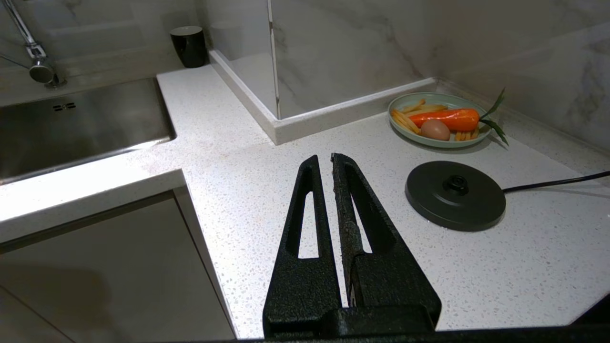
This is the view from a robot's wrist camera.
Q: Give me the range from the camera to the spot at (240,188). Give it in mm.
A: Its depth is about 493 mm.
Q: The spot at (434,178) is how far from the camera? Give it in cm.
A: About 46.9 cm from the camera.
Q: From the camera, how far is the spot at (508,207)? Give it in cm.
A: Roughly 44.3 cm.
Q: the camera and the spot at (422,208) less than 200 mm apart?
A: no
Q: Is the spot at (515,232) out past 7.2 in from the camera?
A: yes
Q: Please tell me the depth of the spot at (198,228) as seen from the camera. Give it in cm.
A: I'd say 63.5 cm.
